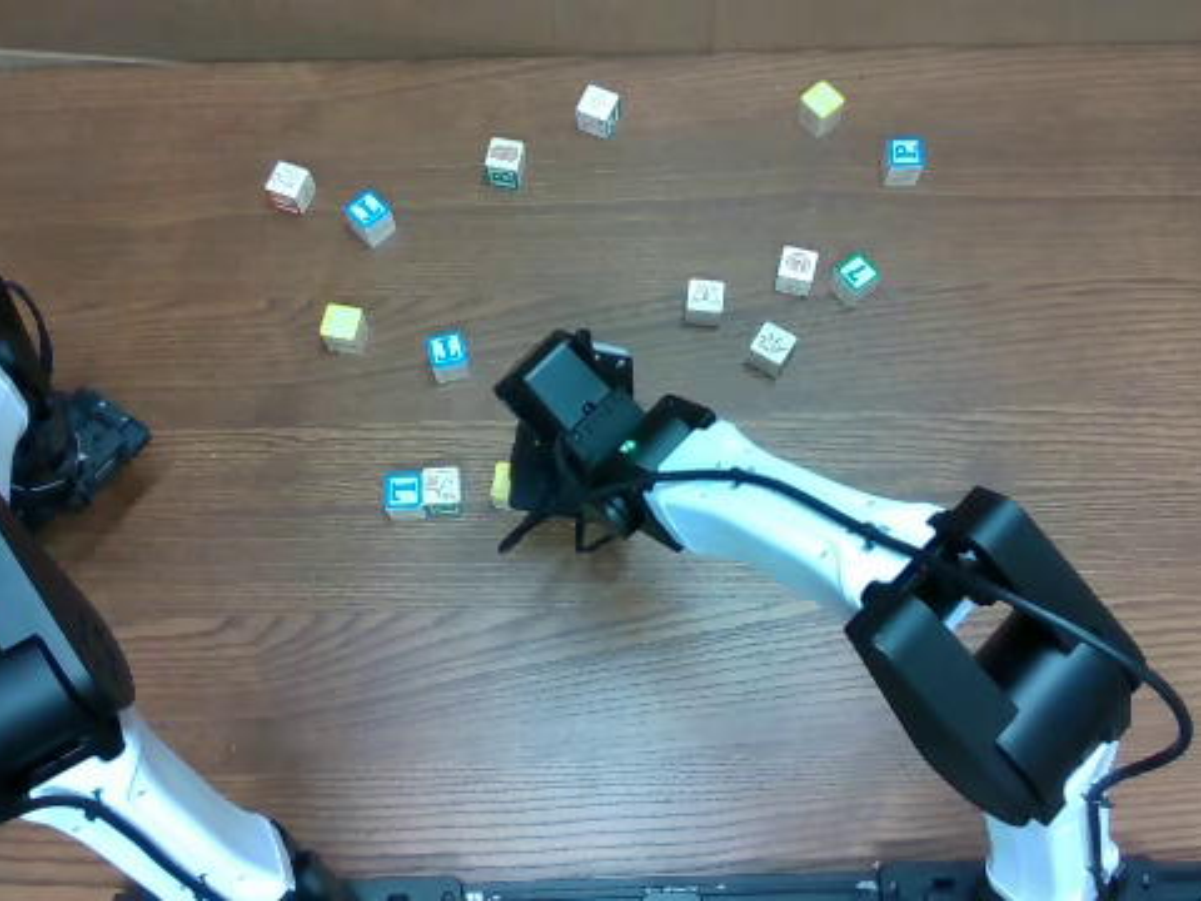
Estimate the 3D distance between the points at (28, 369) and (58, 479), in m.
0.14
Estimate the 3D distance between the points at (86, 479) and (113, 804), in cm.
34.3
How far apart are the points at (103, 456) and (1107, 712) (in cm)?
68.5
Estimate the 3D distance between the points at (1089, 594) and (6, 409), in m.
0.56
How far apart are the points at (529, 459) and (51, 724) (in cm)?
38.5
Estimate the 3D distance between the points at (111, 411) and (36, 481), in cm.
10.6
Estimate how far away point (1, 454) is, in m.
0.59
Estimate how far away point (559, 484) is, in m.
0.80
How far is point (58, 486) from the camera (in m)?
0.80
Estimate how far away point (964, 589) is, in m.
0.52
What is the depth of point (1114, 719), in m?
0.51
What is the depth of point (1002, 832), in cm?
61.1
